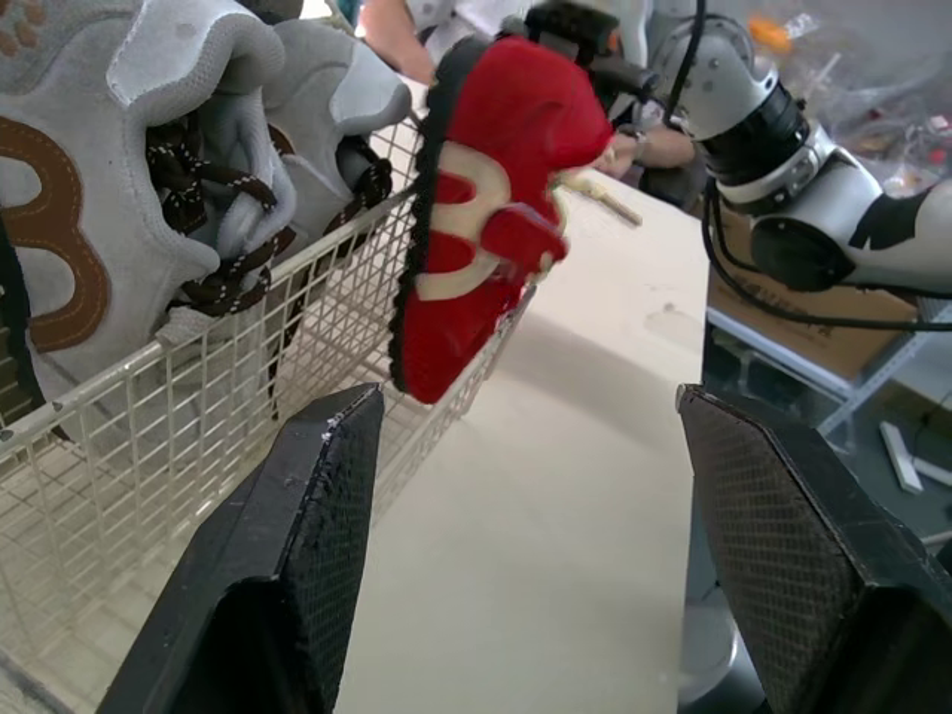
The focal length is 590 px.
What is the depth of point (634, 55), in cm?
27.9
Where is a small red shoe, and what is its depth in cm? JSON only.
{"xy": [513, 119], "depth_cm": 19.0}
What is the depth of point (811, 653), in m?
0.063
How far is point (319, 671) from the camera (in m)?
0.065
